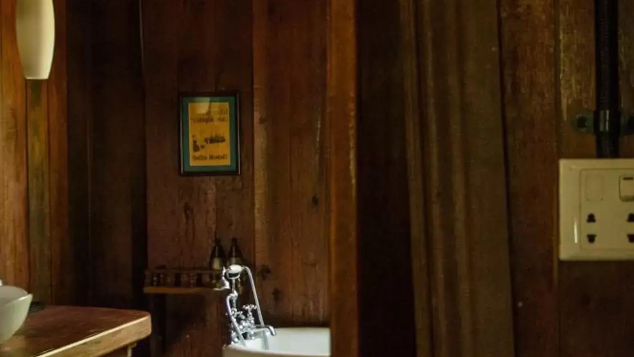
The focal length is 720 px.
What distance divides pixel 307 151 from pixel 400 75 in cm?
236

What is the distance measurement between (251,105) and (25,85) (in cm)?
84

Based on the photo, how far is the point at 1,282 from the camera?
251 cm

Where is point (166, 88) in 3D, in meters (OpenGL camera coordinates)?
(-0.61, 0.37, -3.30)

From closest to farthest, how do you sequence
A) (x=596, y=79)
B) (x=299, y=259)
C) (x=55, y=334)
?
(x=596, y=79)
(x=55, y=334)
(x=299, y=259)

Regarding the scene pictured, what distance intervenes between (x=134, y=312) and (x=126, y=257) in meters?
0.81

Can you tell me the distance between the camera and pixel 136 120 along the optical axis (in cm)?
329

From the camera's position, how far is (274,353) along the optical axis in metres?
2.53

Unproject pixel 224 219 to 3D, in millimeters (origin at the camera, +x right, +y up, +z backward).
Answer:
(-374, -178, -3236)

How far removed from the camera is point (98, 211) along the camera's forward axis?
127 inches

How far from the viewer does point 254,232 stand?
3.20 meters

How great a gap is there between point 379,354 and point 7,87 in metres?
2.25

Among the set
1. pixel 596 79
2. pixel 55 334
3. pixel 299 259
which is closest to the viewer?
pixel 596 79

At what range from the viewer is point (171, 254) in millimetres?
3254

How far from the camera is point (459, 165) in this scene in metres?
0.74

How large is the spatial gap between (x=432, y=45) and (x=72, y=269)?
2.59 metres

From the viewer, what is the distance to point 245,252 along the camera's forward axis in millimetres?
3212

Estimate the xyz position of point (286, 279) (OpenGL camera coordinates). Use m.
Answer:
(-0.12, -0.44, -3.17)

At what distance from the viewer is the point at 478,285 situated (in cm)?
72

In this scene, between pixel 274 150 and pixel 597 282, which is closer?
pixel 597 282

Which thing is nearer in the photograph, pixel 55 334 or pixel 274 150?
pixel 55 334

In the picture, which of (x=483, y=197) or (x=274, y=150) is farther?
(x=274, y=150)

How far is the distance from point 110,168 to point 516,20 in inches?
107
